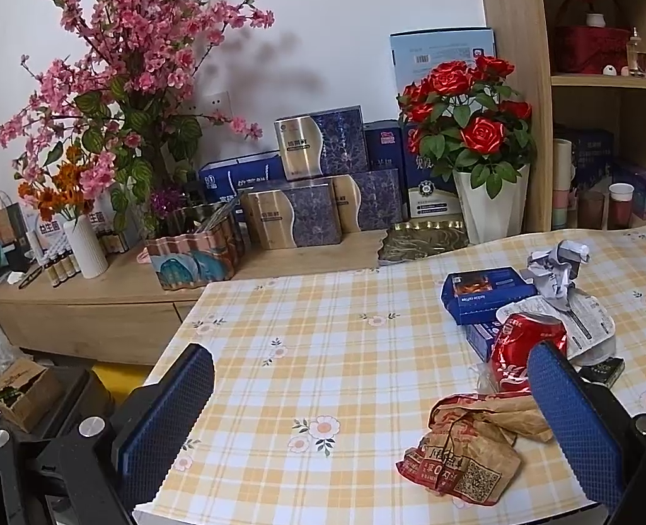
<question>How far away does the surface at (592, 467) sit from the point where this was shot?</question>
<answer>approx. 6.4cm</answer>
<question>Straight-line distance, the surface at (334, 352) to the surface at (245, 502)?</question>
<answer>approx. 27.6cm</answer>
<question>Next: the surface at (334, 352) or the surface at (245, 502), which is closer to the camera?</question>
<answer>the surface at (245, 502)</answer>
<question>Please report the distance between the lens and the surface at (332, 442).</question>
<answer>approx. 43.8cm</answer>
<question>how far apart the surface at (512, 230) and the surface at (592, 467)</question>
<answer>approx. 81.2cm</answer>
<question>Order the surface at (512, 230) and the surface at (336, 319) by distance to the camera: which is closest?</question>
<answer>the surface at (336, 319)</answer>
<question>How far from the surface at (336, 319) is the surface at (288, 0)?</question>
<answer>approx. 86.8cm</answer>
<question>Looking at this photo, what's the depth of the surface at (288, 0)?</question>
<answer>approx. 90.7cm</answer>
